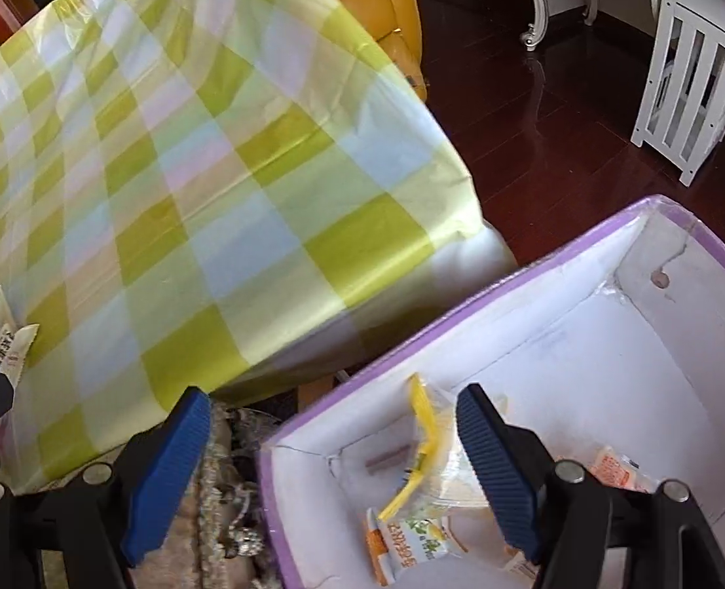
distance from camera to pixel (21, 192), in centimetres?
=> 35.4 cm
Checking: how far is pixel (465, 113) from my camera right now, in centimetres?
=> 108.5 cm
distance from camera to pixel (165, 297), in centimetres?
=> 22.0 cm
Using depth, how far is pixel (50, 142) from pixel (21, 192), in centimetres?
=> 7.7 cm
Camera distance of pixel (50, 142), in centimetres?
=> 37.7 cm
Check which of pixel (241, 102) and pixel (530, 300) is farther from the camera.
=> pixel (241, 102)
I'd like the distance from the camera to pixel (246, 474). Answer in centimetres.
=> 21.4 cm
